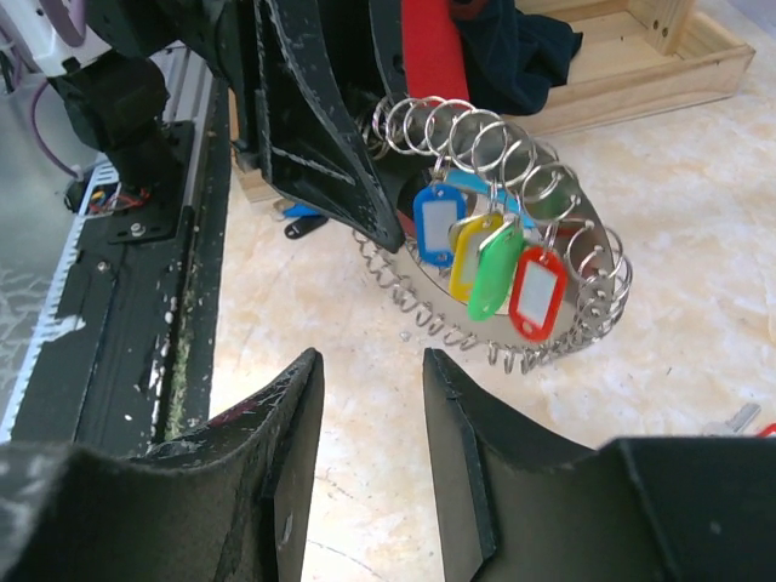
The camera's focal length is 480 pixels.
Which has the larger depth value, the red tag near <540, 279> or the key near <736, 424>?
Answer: the key
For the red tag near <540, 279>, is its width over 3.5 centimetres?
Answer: no
